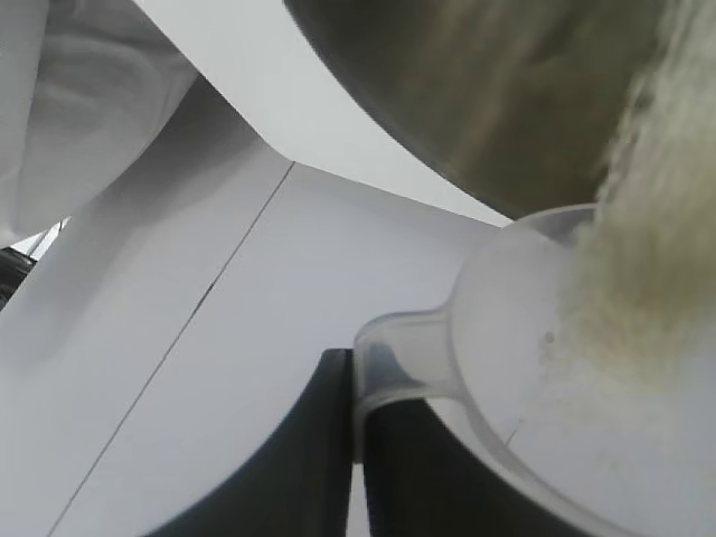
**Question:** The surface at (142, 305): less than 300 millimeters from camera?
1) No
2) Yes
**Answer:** 1)

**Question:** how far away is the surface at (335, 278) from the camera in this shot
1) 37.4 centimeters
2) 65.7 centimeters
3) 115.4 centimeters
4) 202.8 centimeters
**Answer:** 2)

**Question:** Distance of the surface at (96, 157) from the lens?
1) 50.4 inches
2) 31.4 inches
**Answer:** 2)

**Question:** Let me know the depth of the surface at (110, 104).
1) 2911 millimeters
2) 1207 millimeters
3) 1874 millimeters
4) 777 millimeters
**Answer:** 4)

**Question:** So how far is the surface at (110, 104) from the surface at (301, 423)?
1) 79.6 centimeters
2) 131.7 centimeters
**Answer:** 1)

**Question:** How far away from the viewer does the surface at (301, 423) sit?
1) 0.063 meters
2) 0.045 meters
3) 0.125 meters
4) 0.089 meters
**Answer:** 4)

